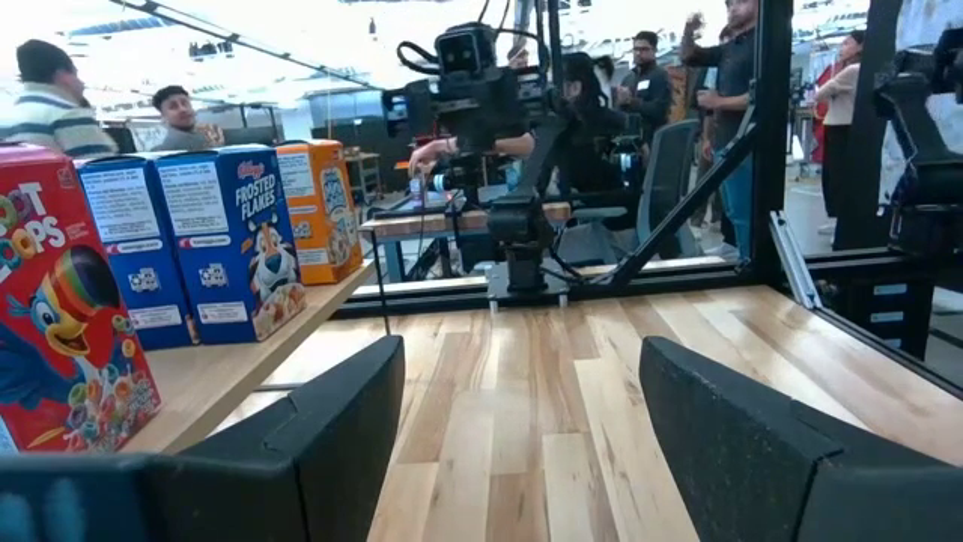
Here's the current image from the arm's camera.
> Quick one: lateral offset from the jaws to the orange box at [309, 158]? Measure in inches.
5.8 inches left
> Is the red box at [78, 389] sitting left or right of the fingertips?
left
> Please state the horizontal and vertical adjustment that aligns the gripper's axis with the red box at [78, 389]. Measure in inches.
6.8 inches left, 2.1 inches down
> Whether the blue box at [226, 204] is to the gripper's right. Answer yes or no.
no
